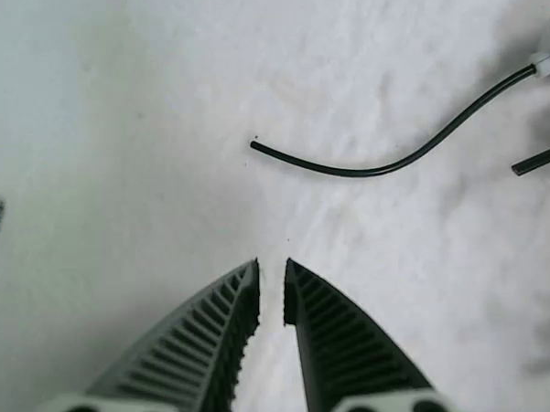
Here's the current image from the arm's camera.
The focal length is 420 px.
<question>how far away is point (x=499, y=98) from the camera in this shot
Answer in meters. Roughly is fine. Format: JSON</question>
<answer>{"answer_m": 0.16}</answer>
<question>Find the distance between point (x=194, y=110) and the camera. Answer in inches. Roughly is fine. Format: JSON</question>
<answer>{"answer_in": 7}</answer>
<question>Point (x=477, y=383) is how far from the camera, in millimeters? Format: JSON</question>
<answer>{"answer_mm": 150}</answer>
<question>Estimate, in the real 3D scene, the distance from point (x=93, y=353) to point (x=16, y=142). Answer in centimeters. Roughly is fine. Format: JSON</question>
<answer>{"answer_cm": 9}</answer>
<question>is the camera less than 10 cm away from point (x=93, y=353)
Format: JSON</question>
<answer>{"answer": false}</answer>
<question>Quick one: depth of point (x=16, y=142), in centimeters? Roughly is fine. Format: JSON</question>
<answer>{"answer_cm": 17}</answer>
